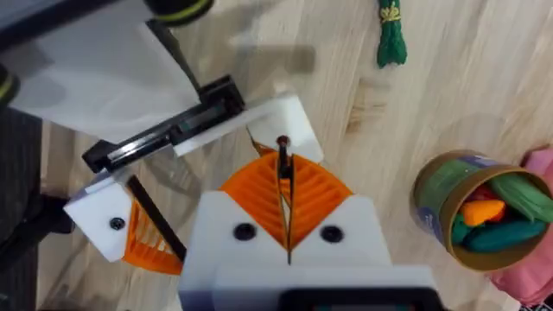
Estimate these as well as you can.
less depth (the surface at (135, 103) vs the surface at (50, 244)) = surface at (135, 103)
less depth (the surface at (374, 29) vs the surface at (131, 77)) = surface at (131, 77)
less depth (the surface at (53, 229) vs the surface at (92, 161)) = surface at (92, 161)
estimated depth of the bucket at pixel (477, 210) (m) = 0.380
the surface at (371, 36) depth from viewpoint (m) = 0.391
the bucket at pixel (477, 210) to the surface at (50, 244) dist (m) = 0.533
